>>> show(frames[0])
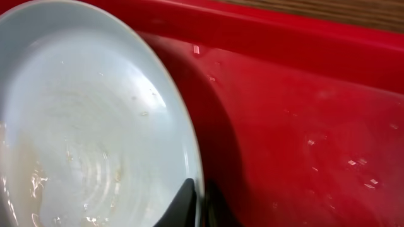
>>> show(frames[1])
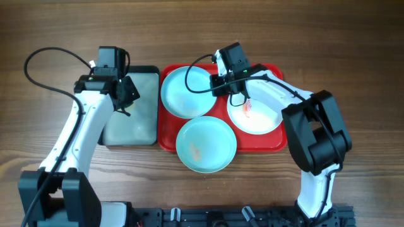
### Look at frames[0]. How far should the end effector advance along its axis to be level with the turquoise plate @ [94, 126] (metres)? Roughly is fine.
Close to 0.04 metres.

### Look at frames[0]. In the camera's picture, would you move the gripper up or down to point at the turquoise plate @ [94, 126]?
Move the hand up.

